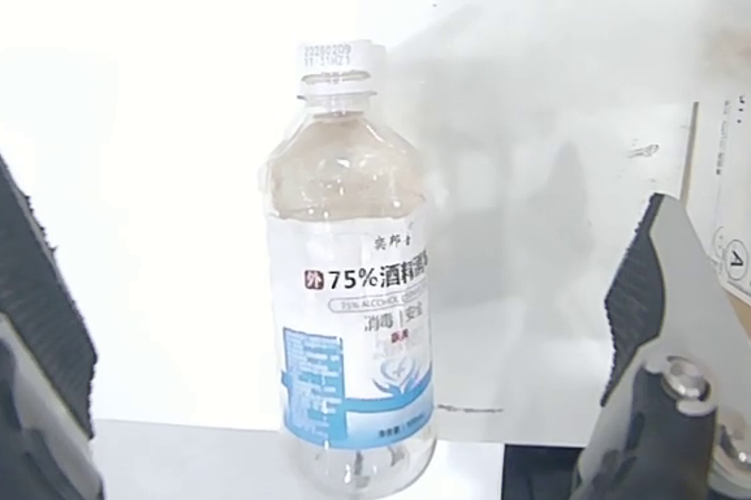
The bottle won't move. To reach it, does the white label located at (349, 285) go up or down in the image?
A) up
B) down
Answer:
A
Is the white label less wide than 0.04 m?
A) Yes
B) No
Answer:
B
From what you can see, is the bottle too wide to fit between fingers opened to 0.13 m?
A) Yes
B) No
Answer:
B
